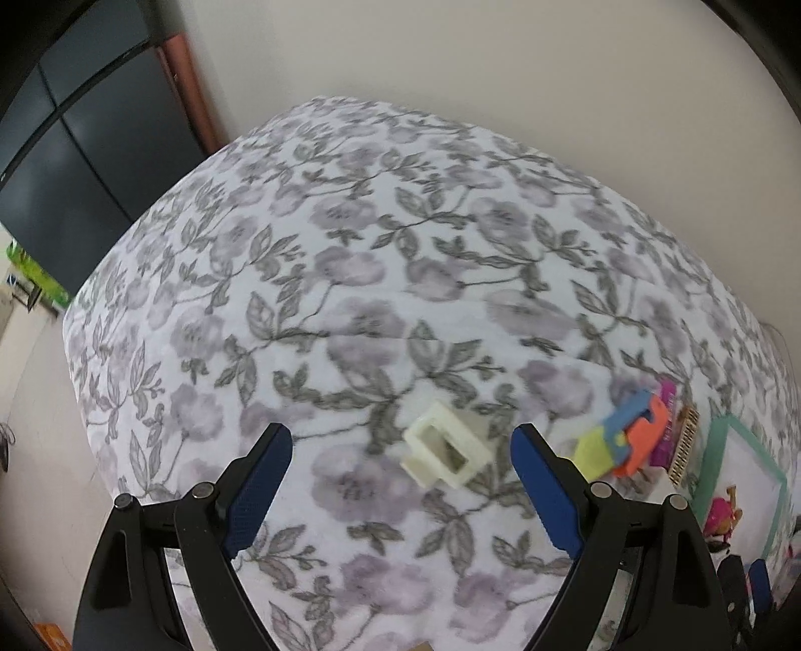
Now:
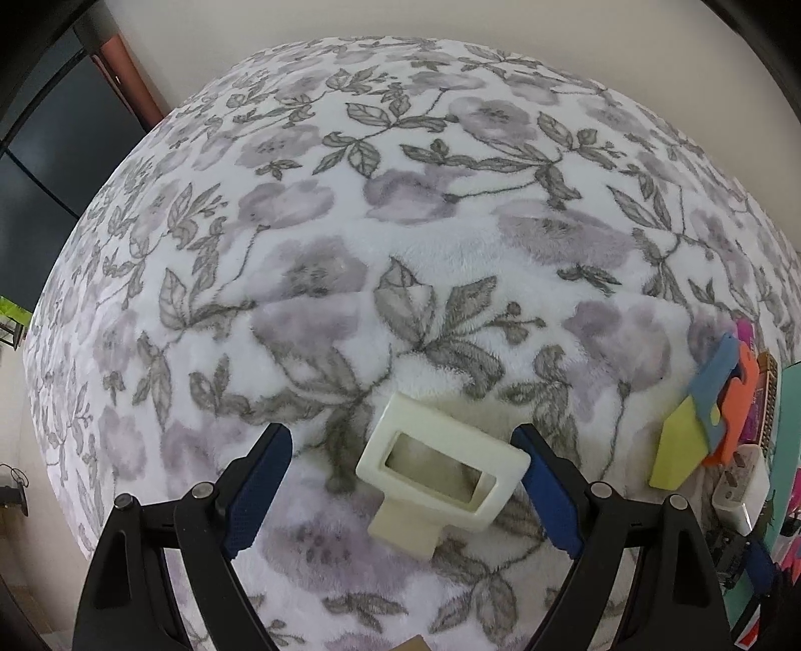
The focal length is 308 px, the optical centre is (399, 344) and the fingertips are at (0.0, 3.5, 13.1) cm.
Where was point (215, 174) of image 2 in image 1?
[292, 224]
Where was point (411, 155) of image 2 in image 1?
[439, 247]
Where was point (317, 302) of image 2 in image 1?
[372, 341]
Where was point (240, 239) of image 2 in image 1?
[317, 286]
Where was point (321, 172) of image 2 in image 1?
[377, 248]
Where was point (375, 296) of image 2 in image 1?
[408, 342]
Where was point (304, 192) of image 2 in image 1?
[364, 262]
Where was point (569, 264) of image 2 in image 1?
[528, 336]
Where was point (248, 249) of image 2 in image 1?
[324, 295]
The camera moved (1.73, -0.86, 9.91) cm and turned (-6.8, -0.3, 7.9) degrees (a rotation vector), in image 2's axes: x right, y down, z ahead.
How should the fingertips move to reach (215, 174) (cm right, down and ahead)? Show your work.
Match in image 1: (292, 224)
Lens distortion: too large to triangulate
Depth ~ 19.6 cm
Right of the camera ~ -15.4 cm
Down from the camera ~ -14.3 cm
Offset = (right, down, depth) - fingertips = (-15.4, -14.3, 19.6) - (0.0, 3.5, 13.1) = (-15.4, -17.8, 6.5) cm
If I closed now, would that point be between the fingertips? no
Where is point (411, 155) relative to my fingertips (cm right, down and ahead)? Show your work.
Match in image 1: (439, 247)
Lens distortion: too large to triangulate
Depth ~ 17.2 cm
Right of the camera ~ 0.8 cm
Down from the camera ~ -12.2 cm
Offset = (right, down, depth) - fingertips = (0.8, -12.2, 17.2) - (0.0, 3.5, 13.1) = (0.8, -15.7, 4.1) cm
If I closed now, would that point be between the fingertips? no
